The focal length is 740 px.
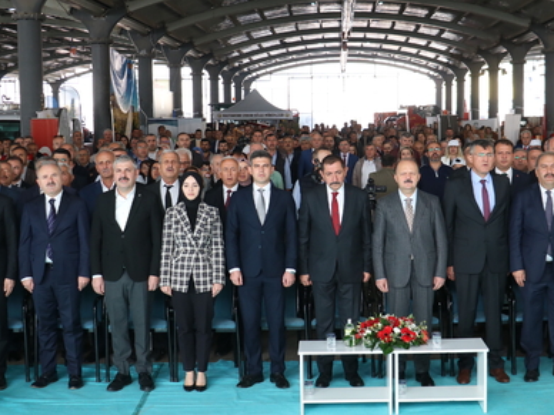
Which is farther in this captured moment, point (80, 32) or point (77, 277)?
point (80, 32)

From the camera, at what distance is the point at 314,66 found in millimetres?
48338

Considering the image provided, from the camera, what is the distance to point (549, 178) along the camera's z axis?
5.39 meters

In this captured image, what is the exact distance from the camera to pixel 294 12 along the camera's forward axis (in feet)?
89.4

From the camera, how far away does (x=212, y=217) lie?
18.1ft

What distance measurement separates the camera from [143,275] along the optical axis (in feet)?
18.4

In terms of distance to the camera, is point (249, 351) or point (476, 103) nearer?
point (249, 351)

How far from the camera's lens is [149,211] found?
18.4 feet

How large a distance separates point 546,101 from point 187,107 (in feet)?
109

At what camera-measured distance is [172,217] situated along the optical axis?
5.50m

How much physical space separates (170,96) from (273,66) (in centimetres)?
2073

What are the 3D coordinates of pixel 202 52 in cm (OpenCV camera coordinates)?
(-325, -679, 3264)

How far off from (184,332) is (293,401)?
95 cm

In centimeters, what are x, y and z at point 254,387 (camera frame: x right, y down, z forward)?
(-16, 137, 572)

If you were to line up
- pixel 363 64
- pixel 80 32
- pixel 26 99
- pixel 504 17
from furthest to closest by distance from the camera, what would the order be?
pixel 363 64 > pixel 80 32 > pixel 504 17 > pixel 26 99

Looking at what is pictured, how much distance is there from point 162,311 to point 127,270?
2.08 feet

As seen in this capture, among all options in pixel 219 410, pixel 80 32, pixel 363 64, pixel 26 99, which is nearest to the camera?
pixel 219 410

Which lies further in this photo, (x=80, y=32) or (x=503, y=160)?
(x=80, y=32)

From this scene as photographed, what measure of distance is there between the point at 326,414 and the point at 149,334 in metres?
1.54

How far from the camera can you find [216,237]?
5.56 metres

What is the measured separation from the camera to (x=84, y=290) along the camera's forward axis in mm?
6129

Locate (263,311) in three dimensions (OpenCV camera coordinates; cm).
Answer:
(-11, 84, 605)

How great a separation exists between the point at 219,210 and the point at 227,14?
1882cm
